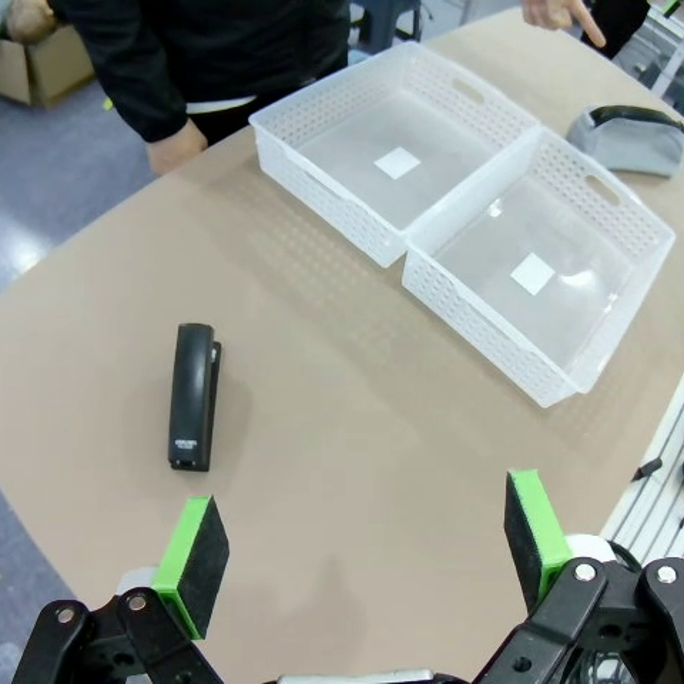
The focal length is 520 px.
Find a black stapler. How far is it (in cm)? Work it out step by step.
Position in the image: (197, 364)
Endpoints: (186, 470), (201, 324)
Apparent size = sqrt((201 - 186)^2 + (470 - 324)^2) = 147 px
True size: about 11.9 cm
Distance = focal length * true size / apparent size = 520 * 11.9 / 147 = 42.1 cm
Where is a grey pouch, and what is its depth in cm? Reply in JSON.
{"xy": [630, 138], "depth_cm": 61.6}
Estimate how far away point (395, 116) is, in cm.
63.6
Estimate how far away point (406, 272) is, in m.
0.494
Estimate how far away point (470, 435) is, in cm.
45.8
